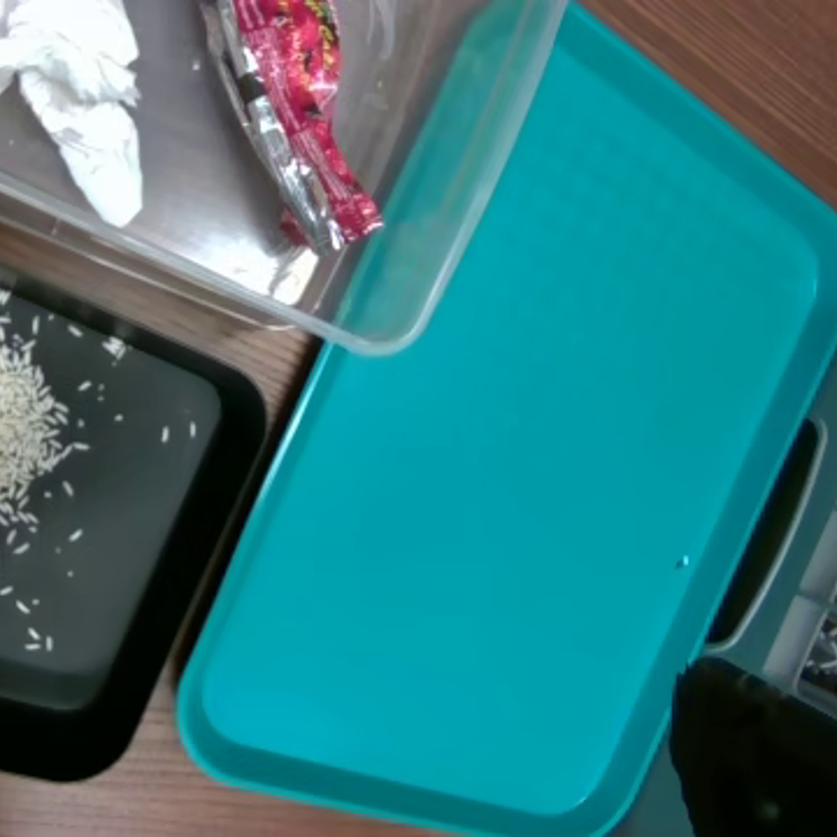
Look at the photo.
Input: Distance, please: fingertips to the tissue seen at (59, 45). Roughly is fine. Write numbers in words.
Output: twenty-four centimetres
